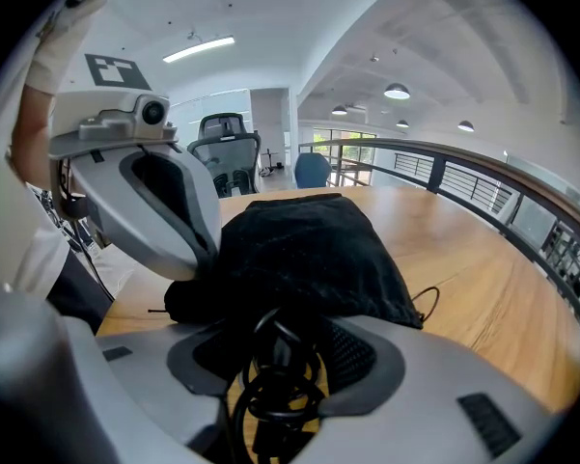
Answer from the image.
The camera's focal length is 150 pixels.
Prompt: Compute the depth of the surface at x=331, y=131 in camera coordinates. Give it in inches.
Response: 194.4 inches

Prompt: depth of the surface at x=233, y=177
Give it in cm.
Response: 103.9 centimetres

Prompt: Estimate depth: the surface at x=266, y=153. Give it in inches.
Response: 181.9 inches

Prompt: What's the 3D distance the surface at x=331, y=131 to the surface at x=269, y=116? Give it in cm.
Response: 248.6 centimetres

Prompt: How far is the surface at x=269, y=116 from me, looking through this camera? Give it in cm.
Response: 387.6 centimetres

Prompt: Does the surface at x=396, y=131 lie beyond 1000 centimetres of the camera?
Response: no

